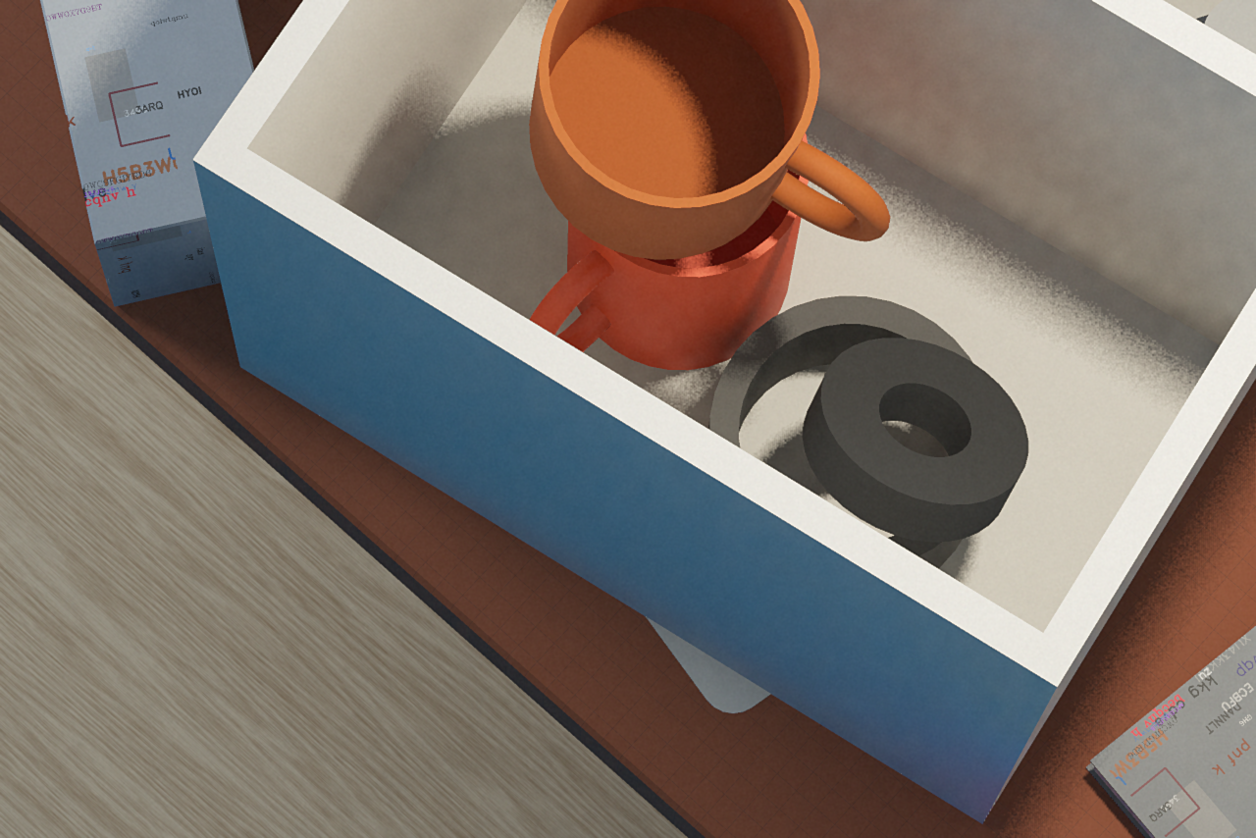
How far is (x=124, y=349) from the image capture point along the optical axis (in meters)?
2.374

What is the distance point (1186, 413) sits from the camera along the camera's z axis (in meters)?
1.293

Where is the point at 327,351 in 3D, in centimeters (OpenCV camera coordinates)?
(-9.8, -2.2, 142.6)

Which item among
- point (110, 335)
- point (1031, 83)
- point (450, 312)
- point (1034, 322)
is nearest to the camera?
point (450, 312)

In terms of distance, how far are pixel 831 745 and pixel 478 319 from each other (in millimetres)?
263

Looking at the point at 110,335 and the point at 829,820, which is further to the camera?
the point at 110,335

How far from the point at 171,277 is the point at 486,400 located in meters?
0.190

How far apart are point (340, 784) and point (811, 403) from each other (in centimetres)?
92.2

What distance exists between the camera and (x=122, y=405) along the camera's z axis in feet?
7.760

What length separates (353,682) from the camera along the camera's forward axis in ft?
7.634

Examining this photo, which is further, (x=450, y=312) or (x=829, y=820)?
(x=829, y=820)

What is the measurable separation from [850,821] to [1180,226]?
229 mm

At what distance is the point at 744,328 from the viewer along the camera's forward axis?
149.3 centimetres

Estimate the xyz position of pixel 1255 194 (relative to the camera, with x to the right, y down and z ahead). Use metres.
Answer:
(0.199, -0.071, 1.388)

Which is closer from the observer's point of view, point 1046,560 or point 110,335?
point 1046,560

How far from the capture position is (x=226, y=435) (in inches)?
92.99

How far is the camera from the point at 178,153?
57.65 inches

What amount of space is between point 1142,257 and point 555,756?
0.883m

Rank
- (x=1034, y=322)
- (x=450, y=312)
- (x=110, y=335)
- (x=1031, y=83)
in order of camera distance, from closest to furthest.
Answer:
(x=450, y=312), (x=1031, y=83), (x=1034, y=322), (x=110, y=335)

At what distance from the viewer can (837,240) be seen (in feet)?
5.031

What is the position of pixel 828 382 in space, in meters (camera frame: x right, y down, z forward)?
(0.065, -0.012, 1.429)

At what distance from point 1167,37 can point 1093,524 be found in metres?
0.237

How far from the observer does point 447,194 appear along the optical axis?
1.535 metres
